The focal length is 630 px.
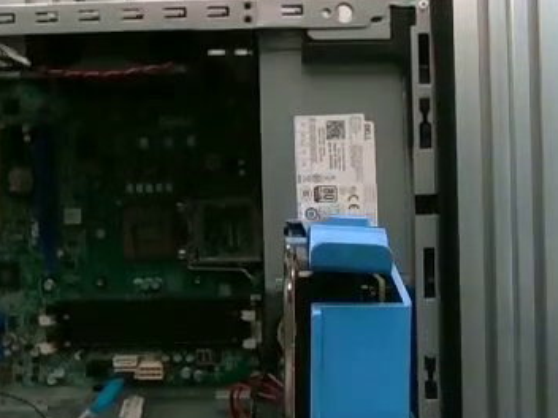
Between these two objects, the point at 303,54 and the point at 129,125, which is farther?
the point at 129,125

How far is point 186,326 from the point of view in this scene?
1.562 ft

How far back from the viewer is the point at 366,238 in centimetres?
13.0

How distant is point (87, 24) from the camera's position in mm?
320

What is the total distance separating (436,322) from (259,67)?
0.538ft

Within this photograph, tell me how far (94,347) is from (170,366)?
5.9 cm

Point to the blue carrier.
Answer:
(359, 334)

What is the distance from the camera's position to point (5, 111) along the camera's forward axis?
0.48m

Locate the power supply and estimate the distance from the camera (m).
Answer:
(335,167), 0.335 m

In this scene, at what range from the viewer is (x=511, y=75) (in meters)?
0.49

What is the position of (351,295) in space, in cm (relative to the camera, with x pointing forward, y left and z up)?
(12.8, -1.5, -1.7)

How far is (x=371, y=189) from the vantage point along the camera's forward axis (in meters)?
0.33

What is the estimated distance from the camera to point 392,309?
120 millimetres

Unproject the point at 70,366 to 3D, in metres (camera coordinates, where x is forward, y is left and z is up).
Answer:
(0.483, 0.158, -0.119)

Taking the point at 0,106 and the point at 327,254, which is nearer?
the point at 327,254

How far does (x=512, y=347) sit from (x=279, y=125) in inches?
11.39

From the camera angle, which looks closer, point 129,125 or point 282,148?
point 282,148

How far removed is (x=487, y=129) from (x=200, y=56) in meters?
0.25

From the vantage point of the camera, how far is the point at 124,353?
48.1cm
